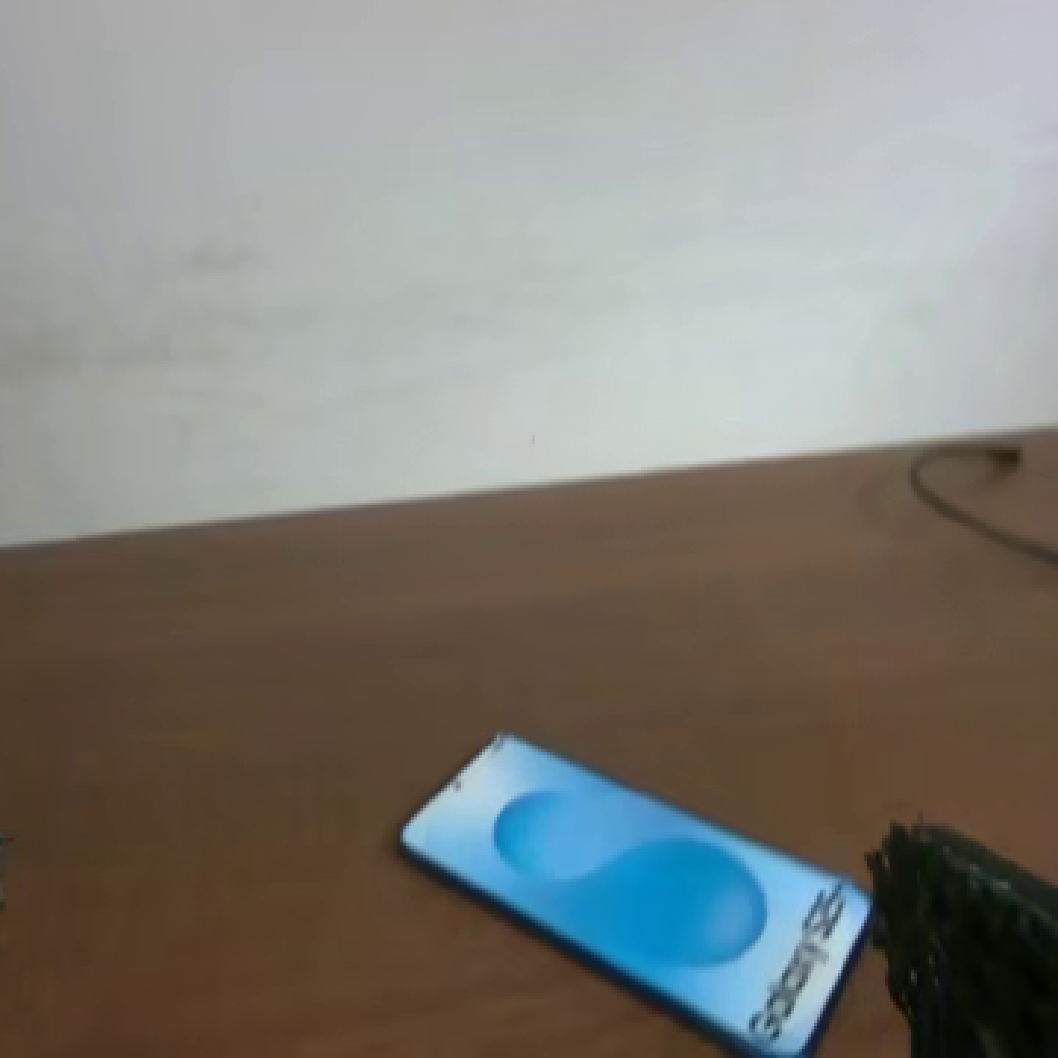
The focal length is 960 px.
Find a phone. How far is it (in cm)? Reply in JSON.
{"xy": [697, 912], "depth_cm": 32.6}
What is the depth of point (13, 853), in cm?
37.6
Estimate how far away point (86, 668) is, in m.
0.492
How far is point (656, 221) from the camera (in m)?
0.592
